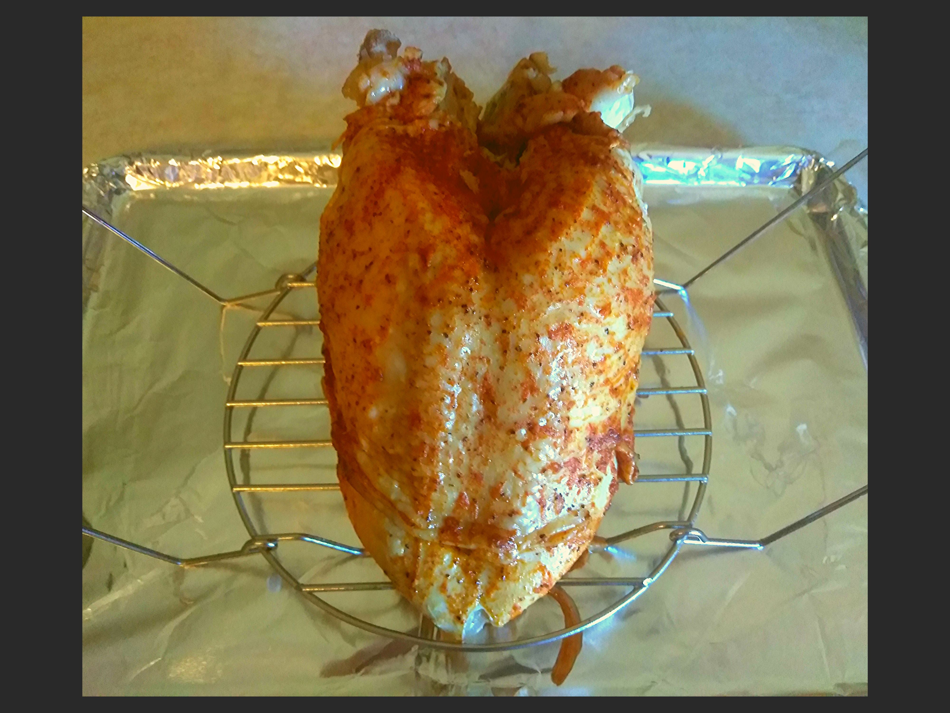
The depth at the metal trivet seen at (430, 633) is 27.9cm.
